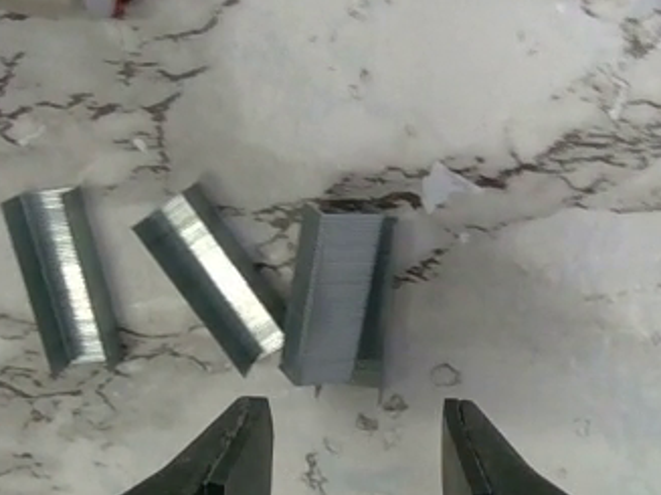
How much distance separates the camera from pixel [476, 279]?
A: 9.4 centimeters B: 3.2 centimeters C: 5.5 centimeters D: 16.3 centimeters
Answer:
D: 16.3 centimeters
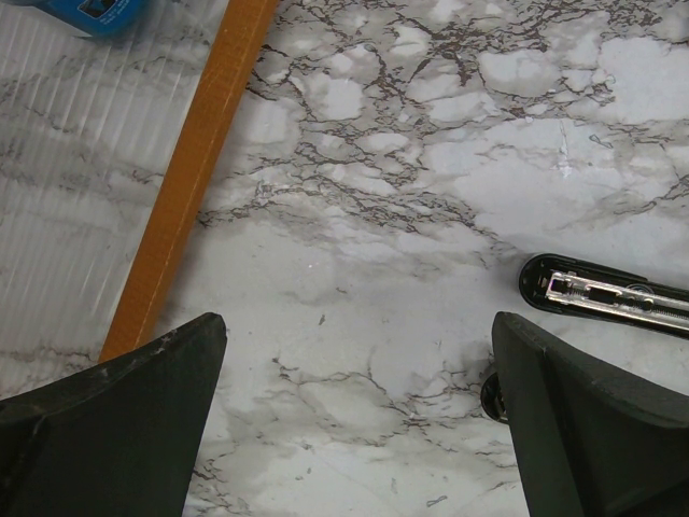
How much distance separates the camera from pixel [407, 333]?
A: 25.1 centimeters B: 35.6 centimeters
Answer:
A: 25.1 centimeters
